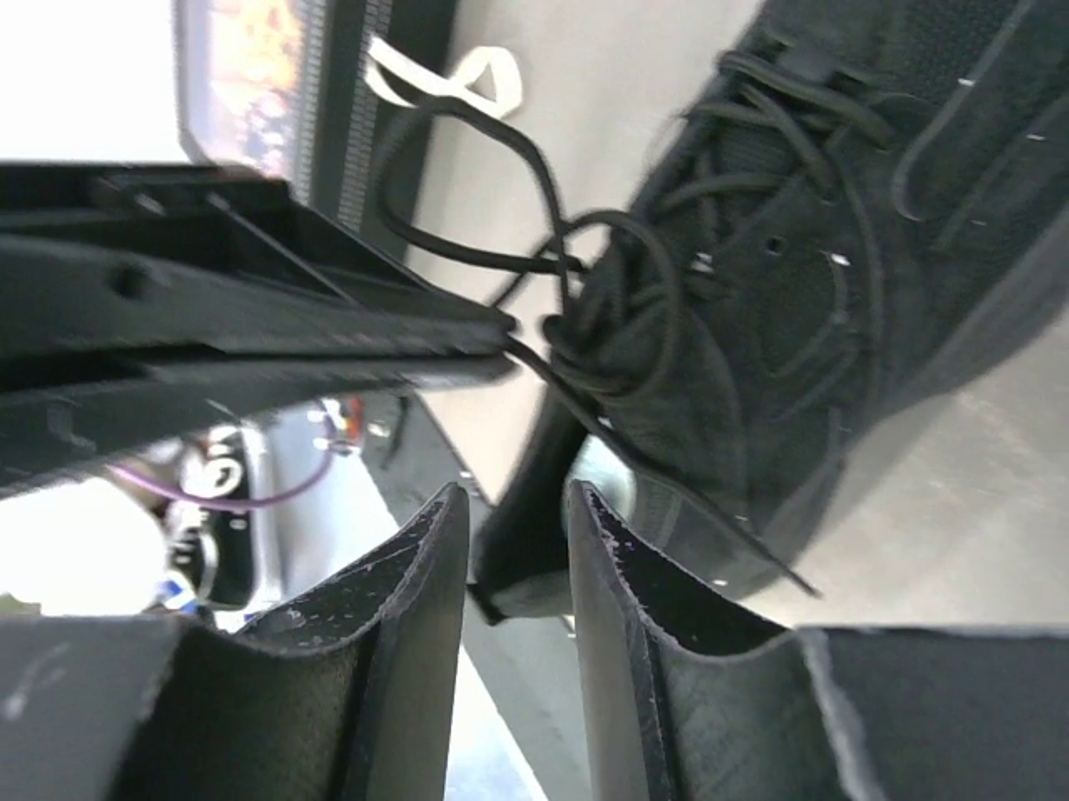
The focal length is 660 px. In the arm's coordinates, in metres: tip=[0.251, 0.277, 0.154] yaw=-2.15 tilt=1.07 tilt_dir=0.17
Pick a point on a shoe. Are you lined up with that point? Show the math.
Shoe: pixel (844, 242)
Where the gripper would land if it went straight down: (653, 462)
Error right in the image ≈ 0.040 m
Error up in the image ≈ 0.057 m
Image right, in the arm's axes = (cos(yaw), sin(yaw)) = (cos(-2.15), sin(-2.15)) = (-0.547, -0.837)
Image up, in the arm's axes = (-sin(yaw), cos(yaw)) = (0.837, -0.547)
Move = error right × image right + error up × image up = 0.040 × (-0.547, -0.837) + 0.057 × (0.837, -0.547) = (0.026, -0.065) m
New position = tip + move = (0.251, 0.277) + (0.026, -0.065) = (0.277, 0.212) m
Distance to move = √(0.026² + (-0.065)²) = 0.070 m
Lined up (within 0.02 m)? 0.070 ≥ 0.02, so no
